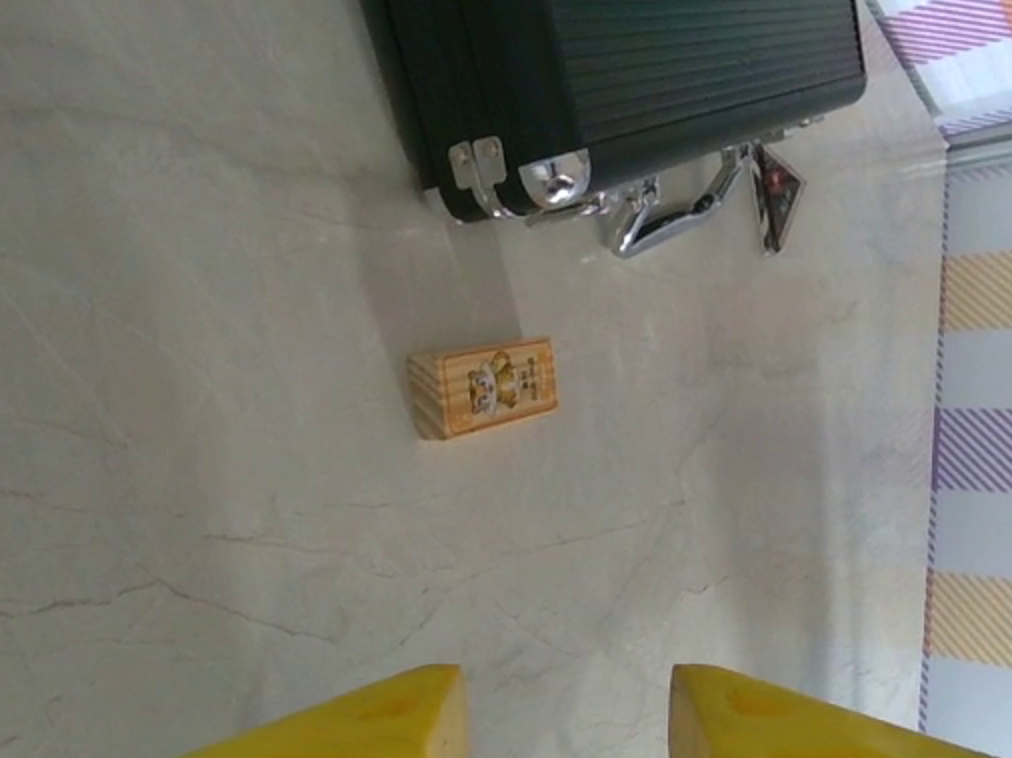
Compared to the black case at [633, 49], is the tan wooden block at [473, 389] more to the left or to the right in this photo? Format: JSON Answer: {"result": "left"}
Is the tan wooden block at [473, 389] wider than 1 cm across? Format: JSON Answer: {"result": true}
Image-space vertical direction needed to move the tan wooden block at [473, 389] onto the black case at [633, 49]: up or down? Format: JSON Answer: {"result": "up"}
